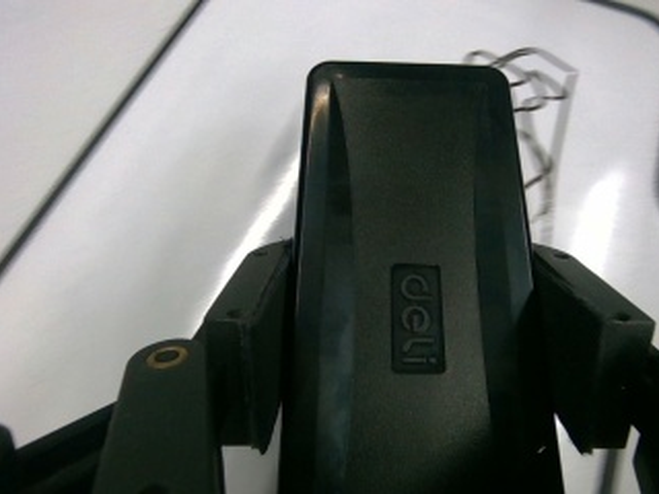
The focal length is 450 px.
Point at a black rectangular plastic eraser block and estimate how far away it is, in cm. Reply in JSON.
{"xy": [417, 406], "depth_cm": 7.0}
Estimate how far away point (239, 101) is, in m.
0.14
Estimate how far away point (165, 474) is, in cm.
4.4
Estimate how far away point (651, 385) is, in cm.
6.1
